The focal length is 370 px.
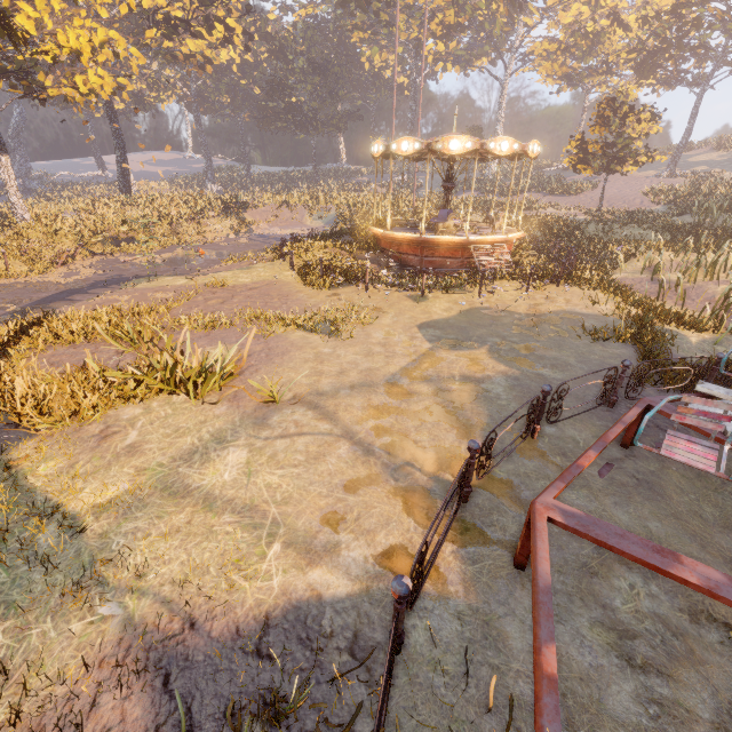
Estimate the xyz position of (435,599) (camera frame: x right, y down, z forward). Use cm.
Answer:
(70, 236, 370)

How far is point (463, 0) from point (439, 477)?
5467cm

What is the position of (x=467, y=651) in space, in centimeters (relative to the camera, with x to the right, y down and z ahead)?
(86, 241, 310)

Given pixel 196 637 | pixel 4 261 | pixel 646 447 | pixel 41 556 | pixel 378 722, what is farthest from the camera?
pixel 4 261

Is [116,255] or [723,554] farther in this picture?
[116,255]

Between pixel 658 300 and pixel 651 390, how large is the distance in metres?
7.66

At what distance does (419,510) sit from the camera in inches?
184

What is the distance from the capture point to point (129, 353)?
8273mm

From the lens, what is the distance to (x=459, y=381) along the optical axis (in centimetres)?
759

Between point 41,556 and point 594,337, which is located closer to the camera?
point 41,556

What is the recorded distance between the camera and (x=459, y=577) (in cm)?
392

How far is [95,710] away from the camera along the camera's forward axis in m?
2.71

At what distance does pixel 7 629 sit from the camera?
10.7 feet

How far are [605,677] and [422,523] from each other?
206 centimetres

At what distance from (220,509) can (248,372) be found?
3.60 m

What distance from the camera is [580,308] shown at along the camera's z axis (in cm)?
1194

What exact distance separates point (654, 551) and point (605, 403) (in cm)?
434

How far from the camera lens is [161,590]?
3.49 metres

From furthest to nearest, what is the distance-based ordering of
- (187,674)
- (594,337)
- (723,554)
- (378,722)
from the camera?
(594,337) → (723,554) → (187,674) → (378,722)

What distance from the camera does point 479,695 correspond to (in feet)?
9.78

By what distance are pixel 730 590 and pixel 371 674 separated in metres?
2.96

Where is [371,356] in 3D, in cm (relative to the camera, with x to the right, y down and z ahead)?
(12, -22, 841)

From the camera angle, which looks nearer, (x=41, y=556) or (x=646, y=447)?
(x=646, y=447)
